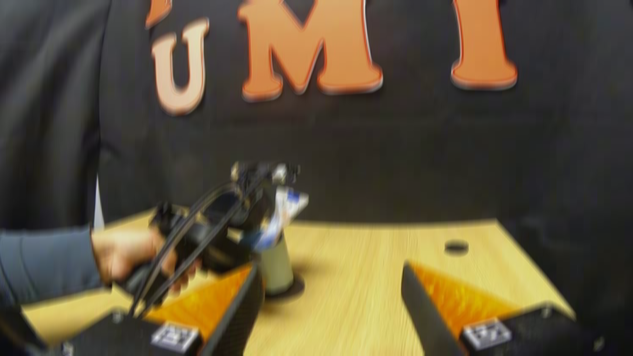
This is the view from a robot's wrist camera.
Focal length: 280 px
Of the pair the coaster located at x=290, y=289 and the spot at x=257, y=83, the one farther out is the spot at x=257, y=83.
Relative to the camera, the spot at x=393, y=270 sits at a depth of 443 millimetres.
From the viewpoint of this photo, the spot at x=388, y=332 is 285 millimetres away.
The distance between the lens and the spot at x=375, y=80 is 529 millimetres.
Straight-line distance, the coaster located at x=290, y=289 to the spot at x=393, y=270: 182 millimetres.
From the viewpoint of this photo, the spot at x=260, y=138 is 688 millimetres away.
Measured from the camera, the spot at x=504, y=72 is 427 millimetres away.
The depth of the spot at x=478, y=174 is 531 millimetres.
